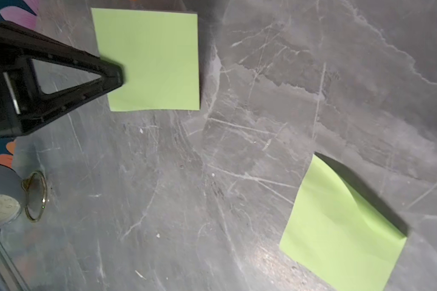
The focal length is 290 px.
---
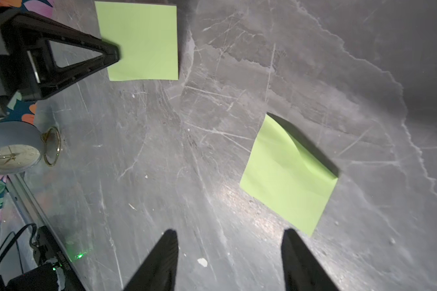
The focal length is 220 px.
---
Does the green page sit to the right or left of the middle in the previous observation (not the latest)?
left

